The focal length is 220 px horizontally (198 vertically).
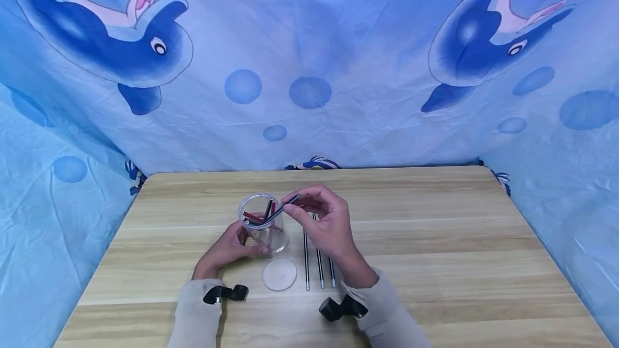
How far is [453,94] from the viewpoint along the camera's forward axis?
47.5cm

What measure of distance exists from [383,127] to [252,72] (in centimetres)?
32.5

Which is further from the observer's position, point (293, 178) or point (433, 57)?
point (293, 178)

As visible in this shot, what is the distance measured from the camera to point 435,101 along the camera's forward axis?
49.0cm

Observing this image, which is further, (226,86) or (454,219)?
(454,219)

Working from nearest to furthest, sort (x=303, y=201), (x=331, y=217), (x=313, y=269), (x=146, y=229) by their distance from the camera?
(x=331, y=217) < (x=303, y=201) < (x=313, y=269) < (x=146, y=229)

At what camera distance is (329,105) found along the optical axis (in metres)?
0.495

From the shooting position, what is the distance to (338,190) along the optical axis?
2.006ft

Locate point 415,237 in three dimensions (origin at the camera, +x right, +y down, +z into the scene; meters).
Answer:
(0.238, 0.170, 0.534)

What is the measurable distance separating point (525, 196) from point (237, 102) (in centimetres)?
74.6

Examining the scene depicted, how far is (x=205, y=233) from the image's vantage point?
1.758 ft

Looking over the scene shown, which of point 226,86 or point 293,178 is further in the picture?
point 293,178

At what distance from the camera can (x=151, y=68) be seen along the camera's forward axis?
0.392m

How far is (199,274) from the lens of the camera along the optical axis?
41.2 cm

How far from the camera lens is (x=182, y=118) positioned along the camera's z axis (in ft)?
1.594

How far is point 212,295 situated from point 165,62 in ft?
1.505

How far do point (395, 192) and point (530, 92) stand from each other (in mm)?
402

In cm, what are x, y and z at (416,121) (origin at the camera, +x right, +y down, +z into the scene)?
(24.4, -14.0, 54.1)

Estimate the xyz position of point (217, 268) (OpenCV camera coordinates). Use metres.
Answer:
(-0.188, 0.205, 0.435)

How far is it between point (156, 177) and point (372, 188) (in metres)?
0.618

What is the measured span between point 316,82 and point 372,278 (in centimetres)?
39.2

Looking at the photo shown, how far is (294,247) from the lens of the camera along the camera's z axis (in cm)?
50.9

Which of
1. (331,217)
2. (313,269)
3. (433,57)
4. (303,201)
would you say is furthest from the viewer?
(313,269)
